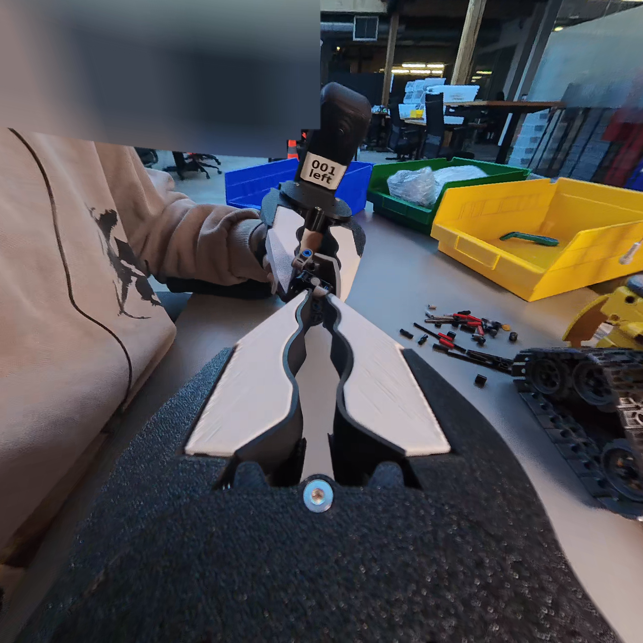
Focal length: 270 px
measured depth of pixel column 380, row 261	47 centimetres.
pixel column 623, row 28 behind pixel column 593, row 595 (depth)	318 centimetres.
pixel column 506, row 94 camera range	498 centimetres.
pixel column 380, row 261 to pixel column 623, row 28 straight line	579 centimetres.
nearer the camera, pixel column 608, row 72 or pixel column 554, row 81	Pixel column 608, row 72.
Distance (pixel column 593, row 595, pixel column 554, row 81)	654 centimetres.
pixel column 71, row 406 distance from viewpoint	17 centimetres.
